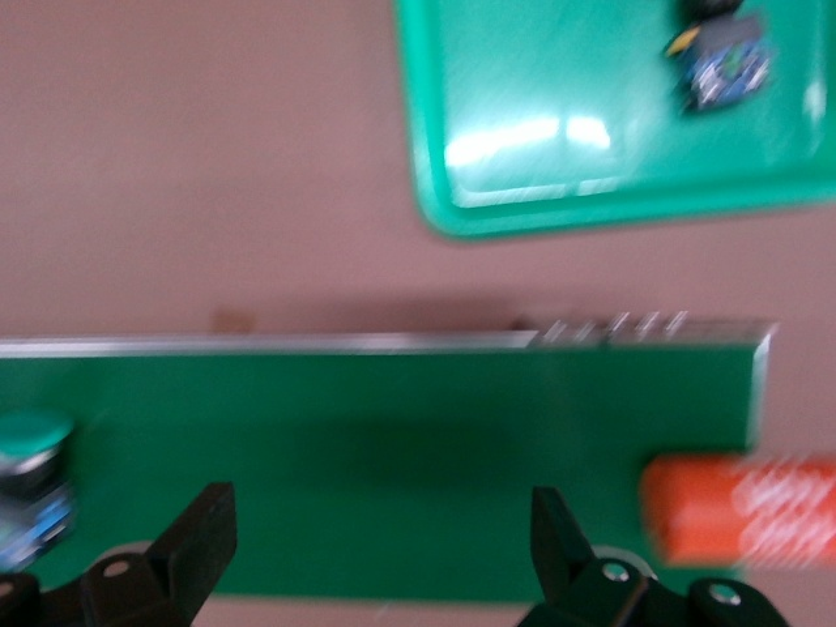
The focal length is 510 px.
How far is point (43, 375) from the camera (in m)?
0.27
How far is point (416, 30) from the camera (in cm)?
28.0
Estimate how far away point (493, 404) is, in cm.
25.6
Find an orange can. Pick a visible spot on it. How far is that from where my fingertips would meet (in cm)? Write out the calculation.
Where the fingertips would meet: pixel (387, 499), depth: about 16.4 cm
Orange can: pixel (738, 510), depth: about 23.0 cm
Forward = object depth - fingertip depth = 23.0 - 16.4 = 6.6 cm
Right of the fingertips: about 15.7 cm
Down from the fingertips: about 3.0 cm
Straight-line distance = sqrt(forward^2 + right^2 + down^2) = sqrt(6.6^2 + 15.7^2 + 3.0^2) = 17.3 cm
